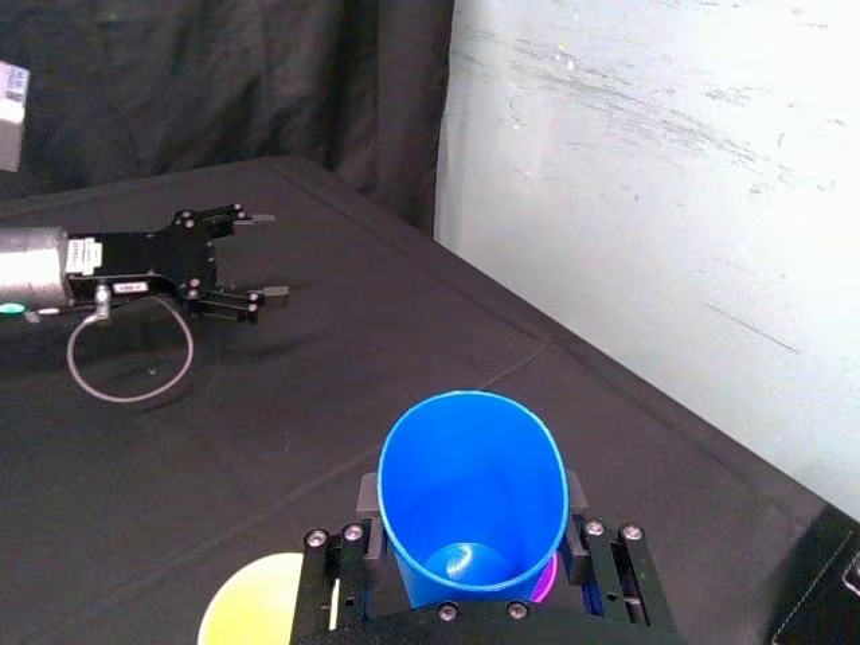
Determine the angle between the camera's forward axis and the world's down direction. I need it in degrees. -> 53°
